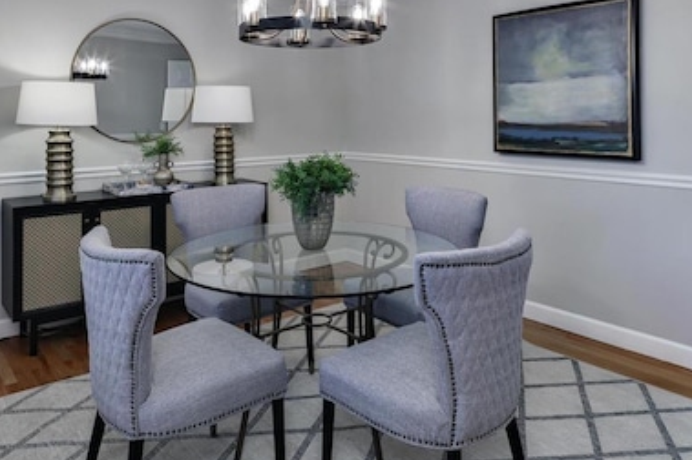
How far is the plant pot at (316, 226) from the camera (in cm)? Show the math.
Endpoints: (317, 195), (317, 251)
True span ≈ 25.1 cm
Span in the image = 251 - 195 = 56 px
Focal length ≈ 590 px
Depth = focal length × true span / span in the image = 590 × 25.1 / 56 = 264.4 cm
